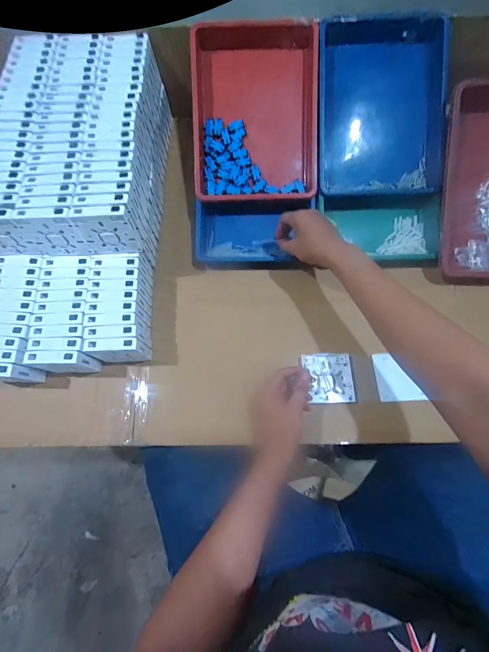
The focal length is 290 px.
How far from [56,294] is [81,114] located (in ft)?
1.023

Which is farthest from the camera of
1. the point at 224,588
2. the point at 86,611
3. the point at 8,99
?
the point at 86,611

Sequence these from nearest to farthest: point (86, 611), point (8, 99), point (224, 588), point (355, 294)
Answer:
1. point (224, 588)
2. point (355, 294)
3. point (8, 99)
4. point (86, 611)

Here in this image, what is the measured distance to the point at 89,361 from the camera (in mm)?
503

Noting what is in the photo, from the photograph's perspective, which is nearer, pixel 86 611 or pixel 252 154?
pixel 252 154

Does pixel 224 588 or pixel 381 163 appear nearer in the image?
pixel 224 588

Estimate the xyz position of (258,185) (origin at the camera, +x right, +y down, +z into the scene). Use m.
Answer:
(0.029, -0.286, 0.588)

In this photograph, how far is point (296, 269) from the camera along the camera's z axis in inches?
23.76

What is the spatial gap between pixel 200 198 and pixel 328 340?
1.252ft

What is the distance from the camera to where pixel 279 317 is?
0.570 meters

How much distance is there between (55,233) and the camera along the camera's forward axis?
0.468 metres

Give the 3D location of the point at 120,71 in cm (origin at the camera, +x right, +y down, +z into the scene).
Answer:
(-22.2, -45.7, 51.8)

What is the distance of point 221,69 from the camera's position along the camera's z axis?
561 millimetres

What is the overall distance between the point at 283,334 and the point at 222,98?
48.3 cm

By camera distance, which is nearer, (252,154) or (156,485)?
(156,485)

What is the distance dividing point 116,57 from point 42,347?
53.4 cm

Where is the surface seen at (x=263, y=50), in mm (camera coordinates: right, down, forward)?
(36, -530, 555)

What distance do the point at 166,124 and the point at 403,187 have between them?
536 millimetres

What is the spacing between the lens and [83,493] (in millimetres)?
1138

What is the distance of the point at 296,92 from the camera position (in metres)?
0.559

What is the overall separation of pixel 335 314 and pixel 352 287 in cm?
13.9

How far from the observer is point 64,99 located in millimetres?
505

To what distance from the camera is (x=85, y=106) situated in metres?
0.501
